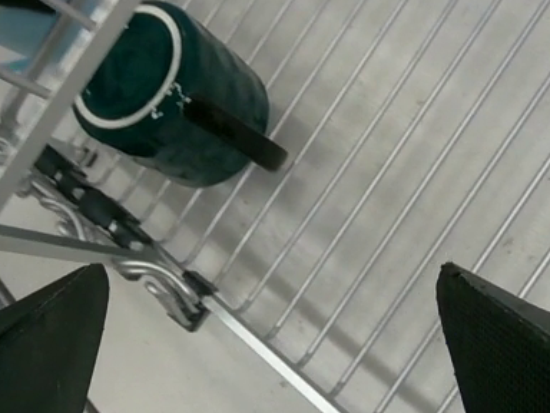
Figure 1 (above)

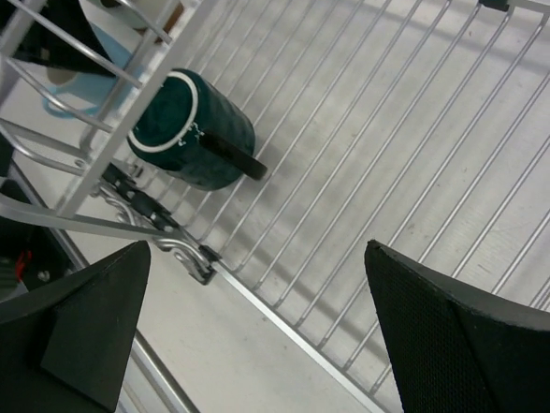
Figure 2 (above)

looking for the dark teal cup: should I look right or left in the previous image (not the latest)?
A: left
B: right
A
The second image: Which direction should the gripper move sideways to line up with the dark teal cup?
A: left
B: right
A
